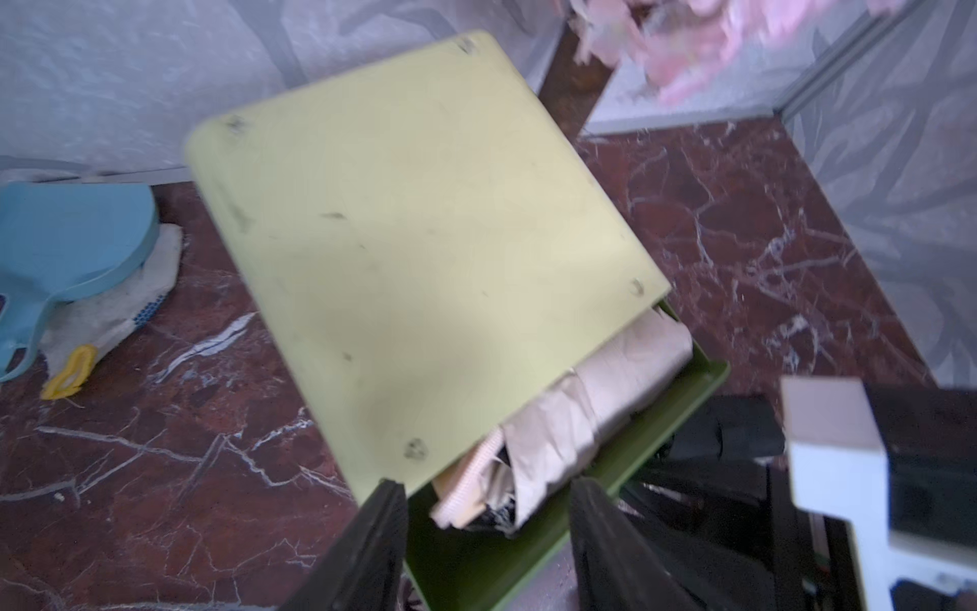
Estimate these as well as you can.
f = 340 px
- I'd like to know the vertical offset, gripper frame, from my fingers' line to the green drawer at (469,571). Give it in inches. Answer in JSON. Use signs: + is up.
- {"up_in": -4}
- What is the distance between the camera and the green drawer? Give it in inches. Answer in JSON.
- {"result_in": 7}
